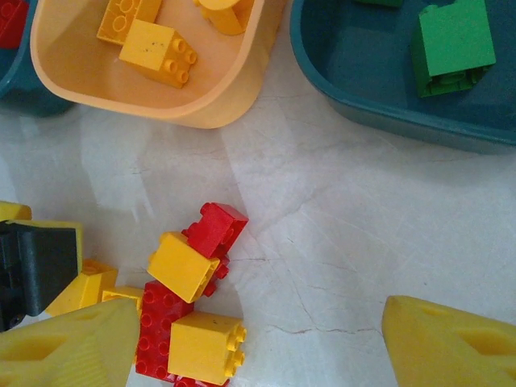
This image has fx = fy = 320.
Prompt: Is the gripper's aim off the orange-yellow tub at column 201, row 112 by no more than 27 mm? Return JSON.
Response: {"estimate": false}

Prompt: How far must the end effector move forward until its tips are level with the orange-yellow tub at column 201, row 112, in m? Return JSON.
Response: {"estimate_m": 0.116}

